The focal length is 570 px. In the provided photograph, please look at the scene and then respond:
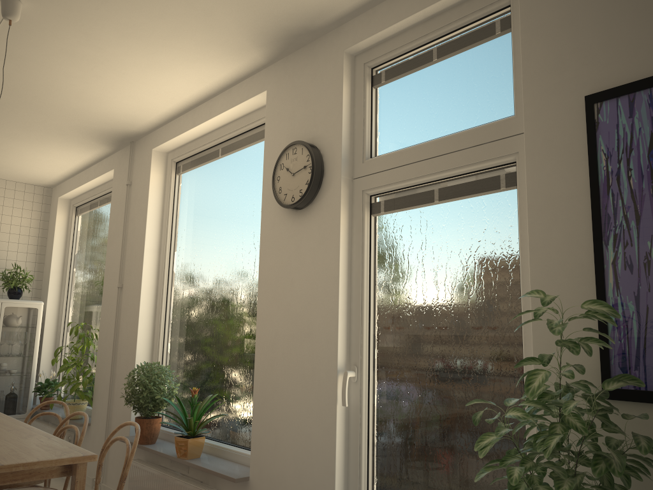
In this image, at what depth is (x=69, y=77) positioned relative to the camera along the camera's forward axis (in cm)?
366

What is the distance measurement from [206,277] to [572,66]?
2.78 meters

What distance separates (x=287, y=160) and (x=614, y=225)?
1734mm

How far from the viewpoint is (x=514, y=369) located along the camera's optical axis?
6.99ft

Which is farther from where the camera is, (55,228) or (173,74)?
(55,228)

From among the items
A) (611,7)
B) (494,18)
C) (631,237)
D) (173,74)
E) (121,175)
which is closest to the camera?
(631,237)

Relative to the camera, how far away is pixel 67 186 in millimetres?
6081

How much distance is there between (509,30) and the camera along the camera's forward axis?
7.69ft

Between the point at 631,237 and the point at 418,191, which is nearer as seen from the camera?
the point at 631,237

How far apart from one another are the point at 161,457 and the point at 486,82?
311cm

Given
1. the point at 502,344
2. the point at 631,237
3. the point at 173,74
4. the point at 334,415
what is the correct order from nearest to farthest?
the point at 631,237
the point at 502,344
the point at 334,415
the point at 173,74

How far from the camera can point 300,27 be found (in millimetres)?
3013

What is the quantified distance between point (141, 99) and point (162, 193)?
2.84ft

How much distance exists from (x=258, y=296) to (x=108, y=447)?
110 centimetres

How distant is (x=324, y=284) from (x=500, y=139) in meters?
1.09

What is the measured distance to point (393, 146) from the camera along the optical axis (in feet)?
9.02

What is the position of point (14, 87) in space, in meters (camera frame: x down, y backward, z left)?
(-1.04, -3.83, 2.12)

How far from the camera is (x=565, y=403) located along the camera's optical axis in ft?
4.64

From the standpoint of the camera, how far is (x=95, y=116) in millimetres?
4306

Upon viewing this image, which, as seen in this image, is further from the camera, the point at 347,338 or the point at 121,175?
the point at 121,175

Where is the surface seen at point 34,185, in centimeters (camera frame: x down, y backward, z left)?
(-62, -634, 328)

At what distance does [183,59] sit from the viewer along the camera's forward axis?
3.39 metres

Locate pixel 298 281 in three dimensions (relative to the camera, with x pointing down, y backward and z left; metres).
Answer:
(0.21, -2.97, 0.15)
